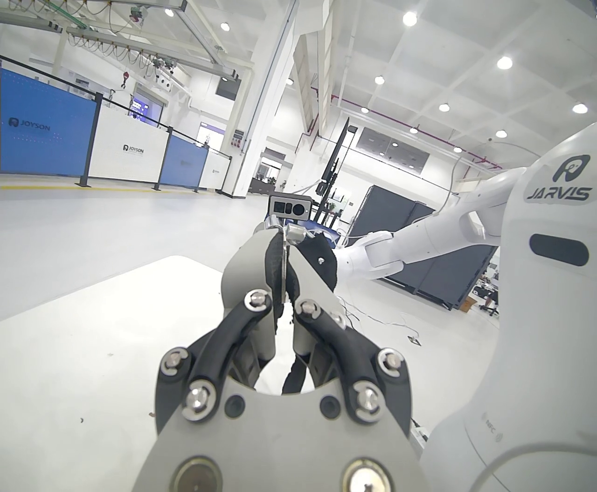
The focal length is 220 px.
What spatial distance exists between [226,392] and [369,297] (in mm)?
3335

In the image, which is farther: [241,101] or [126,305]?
[241,101]

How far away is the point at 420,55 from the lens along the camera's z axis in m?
4.031

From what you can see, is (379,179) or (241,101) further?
(379,179)

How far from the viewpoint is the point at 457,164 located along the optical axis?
6.412 m

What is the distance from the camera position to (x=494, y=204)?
0.369 metres

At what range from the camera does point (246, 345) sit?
83 millimetres

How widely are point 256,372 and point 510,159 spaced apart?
27.152ft

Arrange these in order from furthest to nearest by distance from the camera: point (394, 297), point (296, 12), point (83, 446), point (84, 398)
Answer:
1. point (296, 12)
2. point (394, 297)
3. point (84, 398)
4. point (83, 446)

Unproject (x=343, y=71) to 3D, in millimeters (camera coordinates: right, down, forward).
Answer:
(1475, -4511, 5456)

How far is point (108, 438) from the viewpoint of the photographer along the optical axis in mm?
258

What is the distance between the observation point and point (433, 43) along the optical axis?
3.671 m

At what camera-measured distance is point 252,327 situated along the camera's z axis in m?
0.083

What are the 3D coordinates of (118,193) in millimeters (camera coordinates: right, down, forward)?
(-2374, -805, 3079)

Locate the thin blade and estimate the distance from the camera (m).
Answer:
(284, 275), 0.118 m

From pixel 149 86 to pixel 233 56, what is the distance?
2.084m

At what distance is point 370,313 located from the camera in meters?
2.583

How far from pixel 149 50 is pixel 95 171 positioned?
347.8 centimetres
